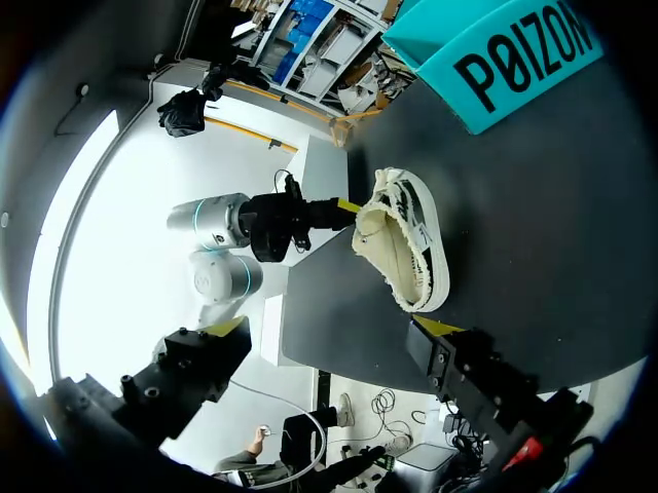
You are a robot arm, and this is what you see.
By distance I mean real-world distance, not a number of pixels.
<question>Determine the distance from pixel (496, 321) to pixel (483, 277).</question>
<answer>6.0 cm</answer>
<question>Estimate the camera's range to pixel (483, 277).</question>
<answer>22.3 cm</answer>
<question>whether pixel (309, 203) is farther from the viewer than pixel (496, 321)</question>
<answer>Yes</answer>
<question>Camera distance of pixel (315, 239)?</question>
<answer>61.6 cm</answer>
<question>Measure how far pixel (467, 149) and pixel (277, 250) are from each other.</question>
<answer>33.8 cm</answer>
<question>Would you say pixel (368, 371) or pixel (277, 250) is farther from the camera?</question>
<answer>Pixel (368, 371)</answer>
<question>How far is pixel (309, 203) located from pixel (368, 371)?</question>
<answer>31.5 cm</answer>
